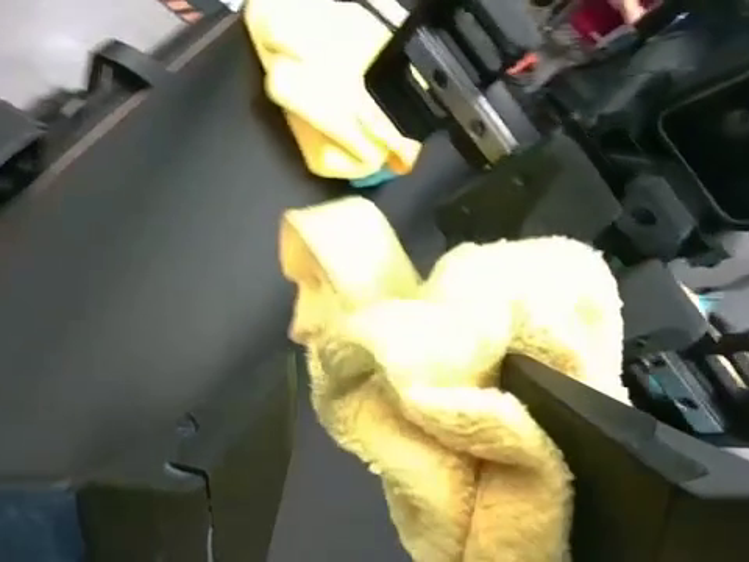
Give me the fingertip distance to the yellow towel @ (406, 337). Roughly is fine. About 2 centimeters.
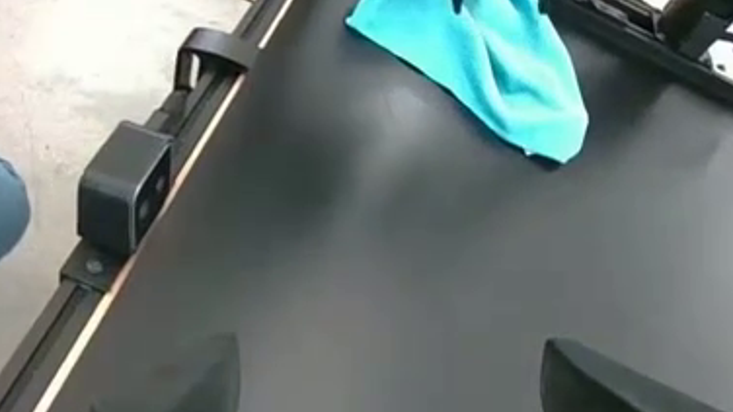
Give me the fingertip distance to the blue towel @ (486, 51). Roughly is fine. About 41 centimeters.
